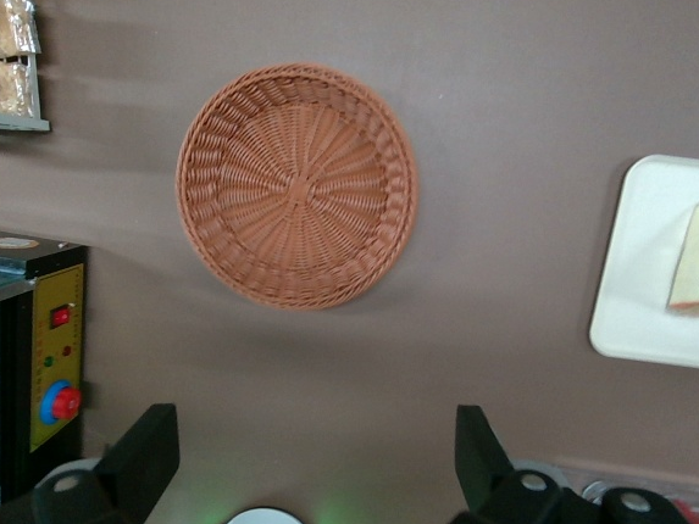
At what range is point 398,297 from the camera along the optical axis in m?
0.643

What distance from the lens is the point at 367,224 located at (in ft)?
2.006

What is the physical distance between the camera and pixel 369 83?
59.1 centimetres

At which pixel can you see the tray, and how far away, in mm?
(641,283), 615 mm

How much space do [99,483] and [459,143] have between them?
564 millimetres

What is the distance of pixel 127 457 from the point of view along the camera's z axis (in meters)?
0.117

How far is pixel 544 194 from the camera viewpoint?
1.982 feet

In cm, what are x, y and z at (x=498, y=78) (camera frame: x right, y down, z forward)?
(18.4, -22.7, 58.1)

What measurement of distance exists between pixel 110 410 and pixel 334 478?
0.349 m

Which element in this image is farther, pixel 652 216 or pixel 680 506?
pixel 680 506

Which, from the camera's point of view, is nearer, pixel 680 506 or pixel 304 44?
pixel 304 44

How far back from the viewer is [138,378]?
692mm

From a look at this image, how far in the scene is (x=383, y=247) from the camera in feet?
1.936

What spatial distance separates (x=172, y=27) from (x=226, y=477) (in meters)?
0.633

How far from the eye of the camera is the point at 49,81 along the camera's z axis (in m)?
0.616

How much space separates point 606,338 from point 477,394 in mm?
189

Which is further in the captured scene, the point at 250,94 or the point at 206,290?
the point at 206,290

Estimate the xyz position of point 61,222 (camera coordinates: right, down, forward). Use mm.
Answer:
(-396, -55, 653)
